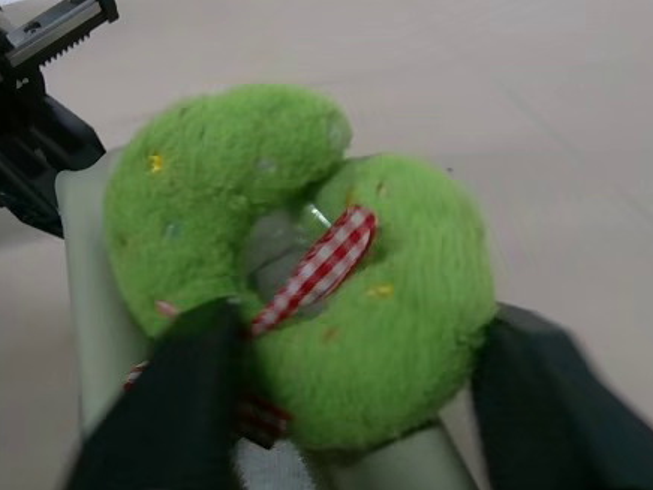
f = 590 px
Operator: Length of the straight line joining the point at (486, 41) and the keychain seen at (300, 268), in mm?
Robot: Somewhere around 379 mm.
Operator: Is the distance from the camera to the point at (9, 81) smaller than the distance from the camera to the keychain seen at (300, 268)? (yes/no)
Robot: no
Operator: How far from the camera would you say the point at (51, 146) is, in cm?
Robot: Estimated at 17.7 cm.
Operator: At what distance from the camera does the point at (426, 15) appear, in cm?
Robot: It's about 46.9 cm away.
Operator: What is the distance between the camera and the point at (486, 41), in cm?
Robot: The depth is 42.9 cm.
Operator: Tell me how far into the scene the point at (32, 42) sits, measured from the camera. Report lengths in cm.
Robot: Roughly 18.5 cm from the viewpoint.
